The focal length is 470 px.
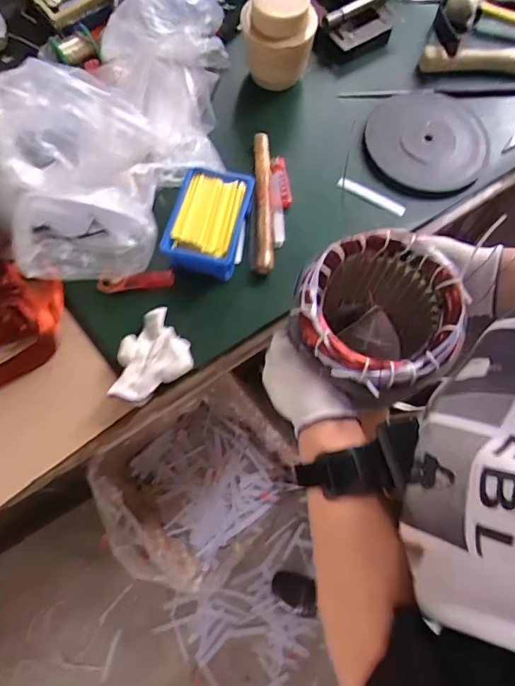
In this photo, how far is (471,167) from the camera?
0.76m

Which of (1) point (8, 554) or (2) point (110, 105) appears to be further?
(1) point (8, 554)

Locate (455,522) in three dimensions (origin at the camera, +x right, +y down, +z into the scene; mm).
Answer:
(111, 100, 265)

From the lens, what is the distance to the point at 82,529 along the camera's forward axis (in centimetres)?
136.3

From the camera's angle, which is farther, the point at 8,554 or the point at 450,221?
the point at 8,554

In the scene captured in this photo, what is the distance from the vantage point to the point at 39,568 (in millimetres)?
1273

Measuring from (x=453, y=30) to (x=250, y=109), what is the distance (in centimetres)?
43.7

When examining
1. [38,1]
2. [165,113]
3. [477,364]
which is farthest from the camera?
[38,1]

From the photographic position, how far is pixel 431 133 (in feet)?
2.61

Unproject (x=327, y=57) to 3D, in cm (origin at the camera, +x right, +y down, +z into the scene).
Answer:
(13.2, -53.7, 89.0)

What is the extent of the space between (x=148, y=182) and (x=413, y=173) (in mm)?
426

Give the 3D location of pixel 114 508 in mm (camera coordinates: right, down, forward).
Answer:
(-336, 388, 1111)

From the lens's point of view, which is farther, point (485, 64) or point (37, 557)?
point (37, 557)

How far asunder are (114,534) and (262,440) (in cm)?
41.5

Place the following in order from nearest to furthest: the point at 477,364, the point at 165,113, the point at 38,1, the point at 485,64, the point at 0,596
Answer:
the point at 477,364, the point at 165,113, the point at 38,1, the point at 485,64, the point at 0,596

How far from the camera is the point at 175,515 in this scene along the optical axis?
1.17m

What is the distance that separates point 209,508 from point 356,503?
883 mm

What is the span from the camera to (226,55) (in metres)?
0.85

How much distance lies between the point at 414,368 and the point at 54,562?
127.4 cm

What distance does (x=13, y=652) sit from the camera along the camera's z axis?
1178 mm

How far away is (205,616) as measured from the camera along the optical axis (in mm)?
1244

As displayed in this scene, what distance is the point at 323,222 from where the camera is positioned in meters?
0.98

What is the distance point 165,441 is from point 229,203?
76.7cm
